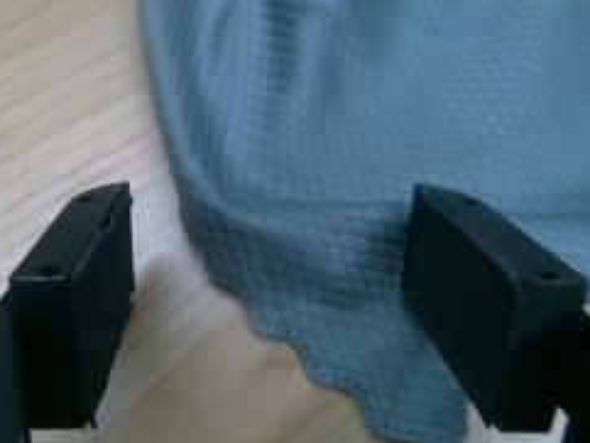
(1) Which is farther away in this picture, the spot at [128, 268] or the spot at [126, 13]?
Solution: the spot at [126, 13]
(2) I need the depth offset of the spot at [126, 101] relative to the spot at [410, 383], please. Report lengths in mm.
Solution: approximately 22 millimeters
(3) Work out how far the spot at [197, 238] is from the spot at [126, 13]. Report lengths in mm.
Solution: approximately 70 millimeters
(4) So how far away from us is the spot at [197, 238] in this picture? Report lengths in mm.
Solution: approximately 112 millimeters
(5) Report the depth value at the spot at [18, 69]. Report lengths in mm.
Solution: approximately 127 millimeters
(6) Distance of the spot at [187, 135] from the lens? Report lengths in mm.
Solution: approximately 118 millimeters
